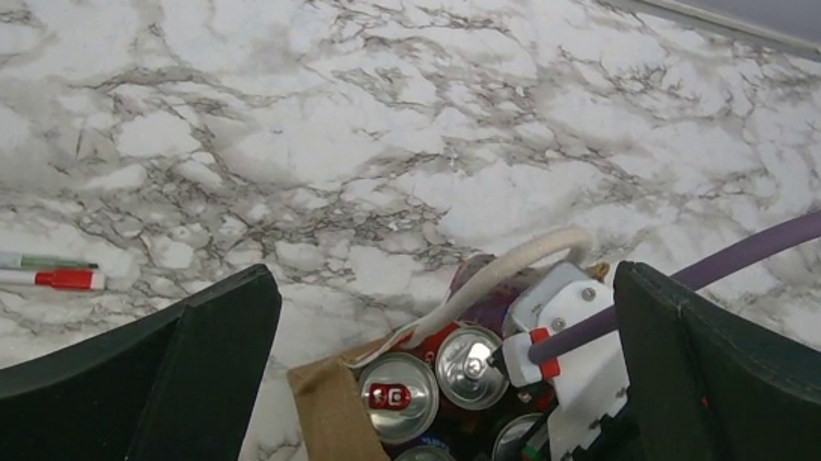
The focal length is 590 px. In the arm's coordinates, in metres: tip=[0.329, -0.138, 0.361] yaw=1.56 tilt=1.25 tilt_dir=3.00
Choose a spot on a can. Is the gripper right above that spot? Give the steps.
Can: pixel (399, 389)
Spot straight below the gripper: (292, 372)
Offset right in the picture ≈ 0.049 m
Offset up in the picture ≈ -0.017 m
Picture right, in the arm's axes = (cos(yaw), sin(yaw)) = (cos(1.56), sin(1.56)) = (0.011, 1.000)
Picture up, in the arm's axes = (-sin(yaw), cos(yaw)) = (-1.000, 0.011)
Move = offset right × picture right + offset up × picture up = 0.049 × (0.011, 1.000) + (-0.017) × (-1.000, 0.011) = (0.018, 0.049) m
Target = tip + move = (0.329, -0.138) + (0.018, 0.049) = (0.347, -0.089) m
Length of the move = √(0.018² + 0.049²) = 0.052 m
Lined up (within 0.02 m)? 0.052 ≥ 0.02, so no
